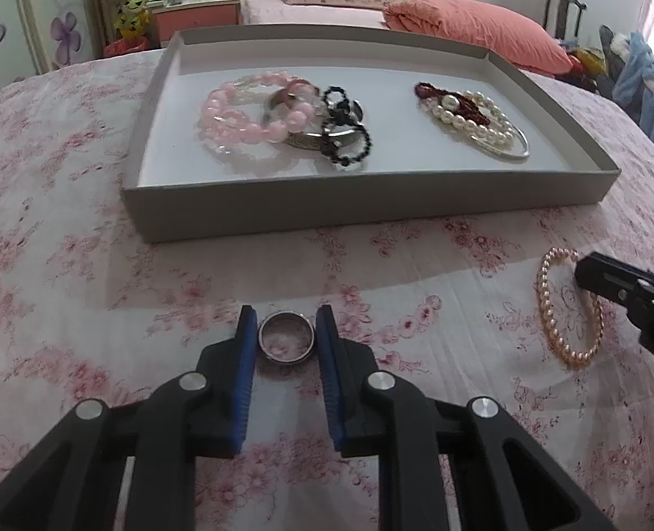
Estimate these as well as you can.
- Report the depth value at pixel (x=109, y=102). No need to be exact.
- The depth of pixel (x=109, y=102) is 21 centimeters.
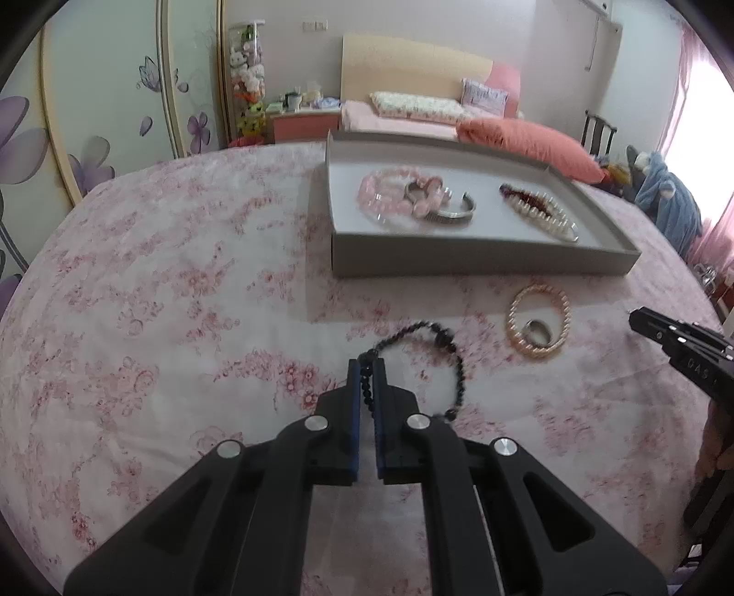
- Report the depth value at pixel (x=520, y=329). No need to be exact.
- The depth of pixel (x=520, y=329) is 16 centimeters.
